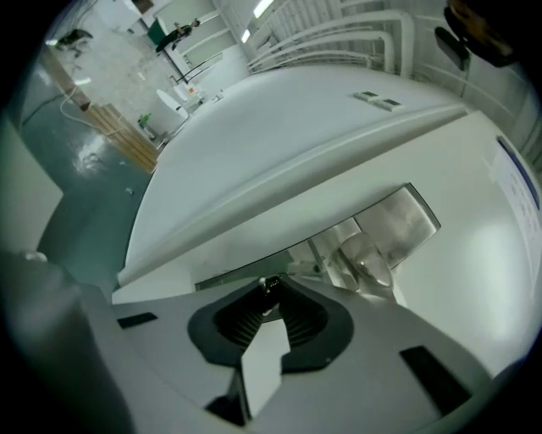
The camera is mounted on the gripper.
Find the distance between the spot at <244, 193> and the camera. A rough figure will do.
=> Estimated at 257 mm.
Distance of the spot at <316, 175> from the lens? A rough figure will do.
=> 217 mm from the camera.
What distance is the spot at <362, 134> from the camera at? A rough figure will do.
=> The camera is 216 mm from the spot at <362, 134>.
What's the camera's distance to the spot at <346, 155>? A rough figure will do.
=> Approximately 213 mm.
